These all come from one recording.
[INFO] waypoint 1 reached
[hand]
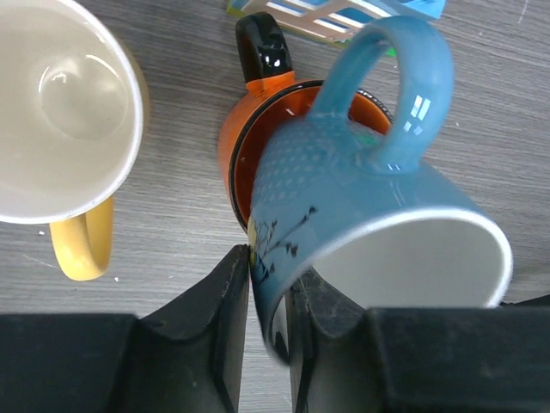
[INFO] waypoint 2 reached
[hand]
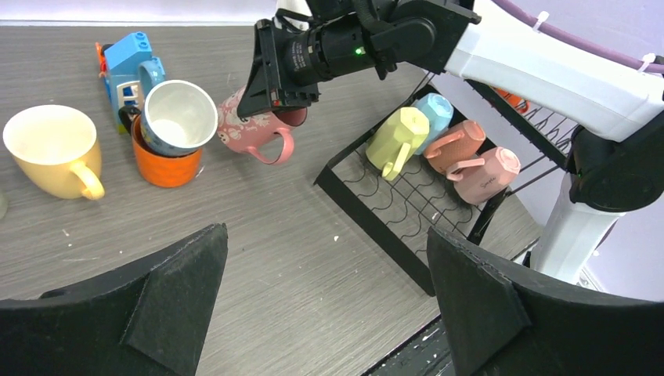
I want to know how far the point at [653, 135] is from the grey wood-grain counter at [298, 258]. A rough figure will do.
About 0.43 m, straight-line.
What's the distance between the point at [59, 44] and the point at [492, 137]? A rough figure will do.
0.92 m or so.
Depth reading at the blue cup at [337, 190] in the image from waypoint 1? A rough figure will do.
About 0.11 m.
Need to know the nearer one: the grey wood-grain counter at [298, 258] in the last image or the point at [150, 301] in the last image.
The point at [150, 301] in the last image, I think.
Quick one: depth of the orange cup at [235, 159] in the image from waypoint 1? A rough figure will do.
Its depth is about 0.16 m.
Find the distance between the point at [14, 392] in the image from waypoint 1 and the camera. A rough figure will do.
Close to 0.03 m.
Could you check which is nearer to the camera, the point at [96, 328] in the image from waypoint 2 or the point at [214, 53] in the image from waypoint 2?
It looks like the point at [96, 328] in the image from waypoint 2 is nearer.
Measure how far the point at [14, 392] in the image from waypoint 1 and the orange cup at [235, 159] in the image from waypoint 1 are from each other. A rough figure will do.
That's roughly 0.14 m.
